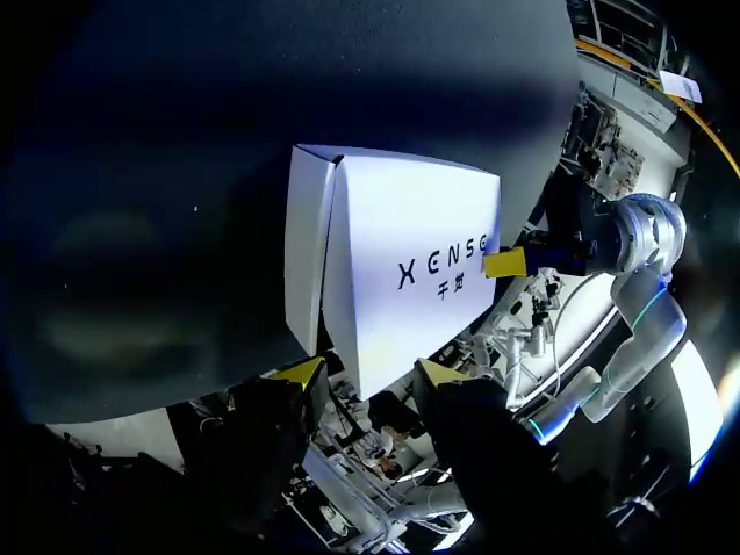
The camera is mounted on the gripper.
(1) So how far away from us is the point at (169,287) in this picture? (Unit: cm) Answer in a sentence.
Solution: I'd say 10.9 cm.
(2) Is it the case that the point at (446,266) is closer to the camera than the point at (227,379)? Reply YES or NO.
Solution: YES
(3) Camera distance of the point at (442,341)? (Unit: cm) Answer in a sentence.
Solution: I'd say 19.0 cm.
